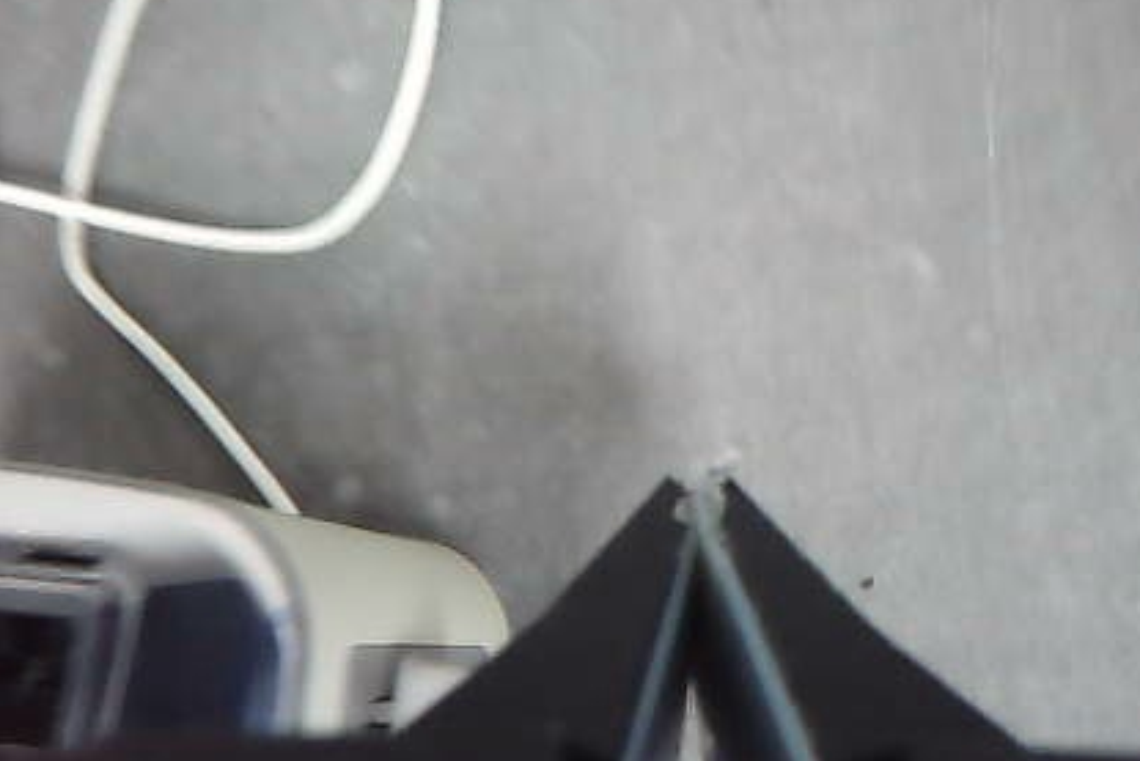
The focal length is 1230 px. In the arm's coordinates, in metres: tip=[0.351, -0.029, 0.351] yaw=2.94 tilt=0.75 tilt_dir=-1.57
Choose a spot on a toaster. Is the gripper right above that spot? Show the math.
Toaster: pixel (124, 608)
Spot straight below the gripper: (881, 665)
Gap right in the picture ≈ -0.176 m
Gap up in the picture ≈ 0.005 m
Picture right, in the arm's axes = (cos(yaw), sin(yaw)) = (cos(2.94), sin(2.94)) = (-0.980, 0.200)
Picture up, in the arm's axes = (-sin(yaw), cos(yaw)) = (-0.200, -0.980)
Move = gap right × picture right + gap up × picture up = -0.176 × (-0.980, 0.200) + 0.005 × (-0.200, -0.980) = (0.171, -0.040) m
Goal = tip + move = (0.351, -0.029) + (0.171, -0.040) = (0.522, -0.069) m
Length of the move = √(0.171² + (-0.040)²) = 0.176 m
Lined up (within 0.02 m)? 0.176 ≥ 0.02, so no
